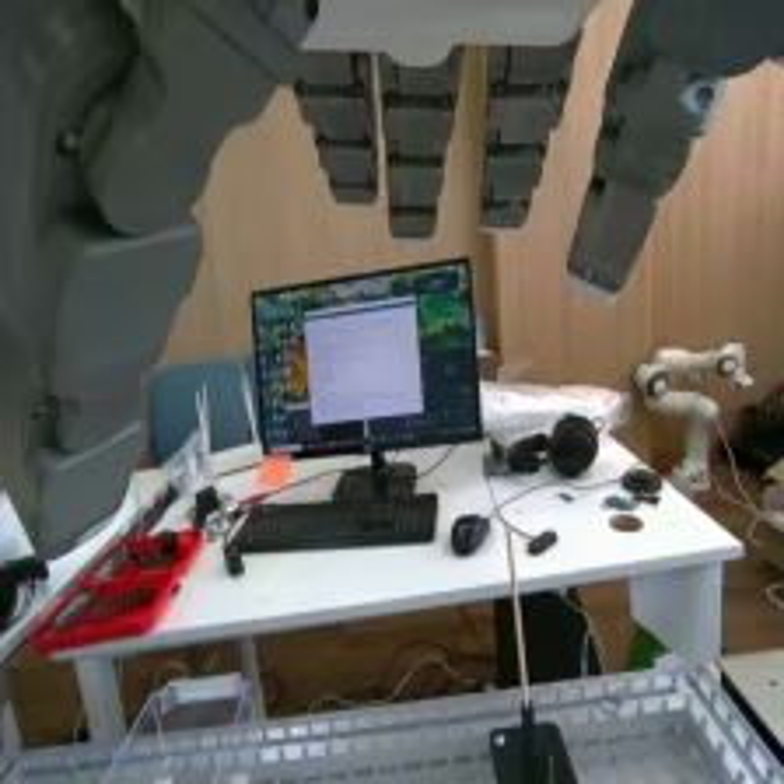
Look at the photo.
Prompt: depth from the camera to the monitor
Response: approximately 45.3 inches

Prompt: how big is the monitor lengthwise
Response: approximately 20.9 inches

